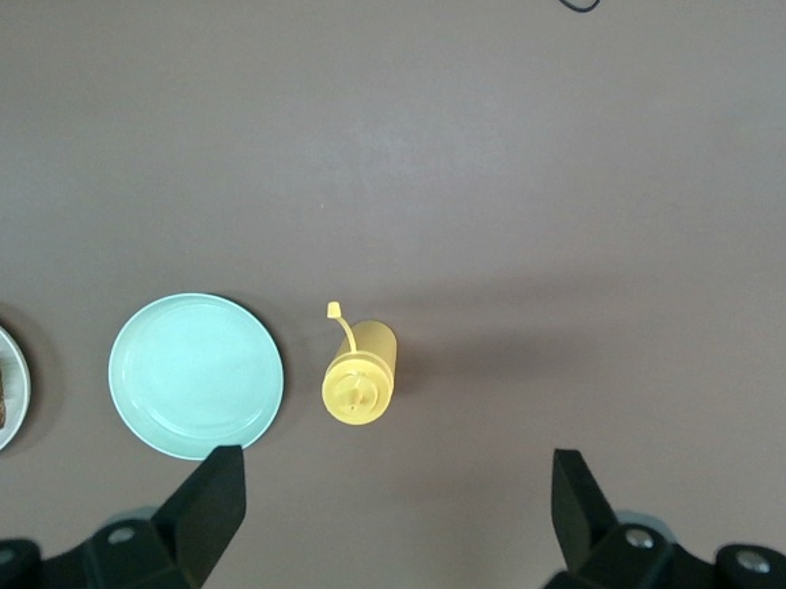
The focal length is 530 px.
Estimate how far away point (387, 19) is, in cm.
58.8
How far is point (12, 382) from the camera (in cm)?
61.0
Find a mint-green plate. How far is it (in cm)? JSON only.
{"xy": [194, 364], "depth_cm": 61.3}
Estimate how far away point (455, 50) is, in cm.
59.4
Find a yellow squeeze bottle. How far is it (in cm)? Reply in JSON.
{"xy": [360, 373], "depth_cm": 45.9}
